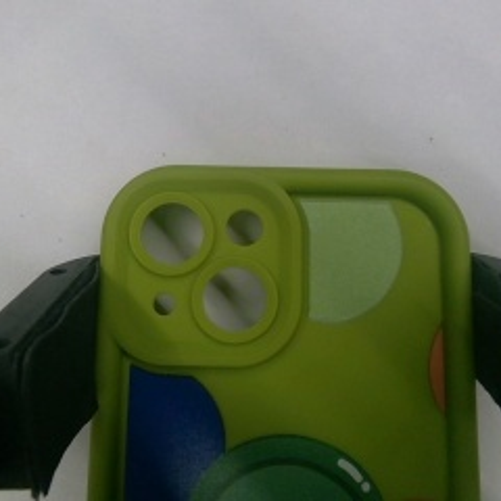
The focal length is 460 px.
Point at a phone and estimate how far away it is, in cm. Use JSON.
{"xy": [287, 380], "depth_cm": 8.1}
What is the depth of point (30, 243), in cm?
10.5
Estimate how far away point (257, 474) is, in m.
0.077
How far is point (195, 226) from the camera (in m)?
0.092
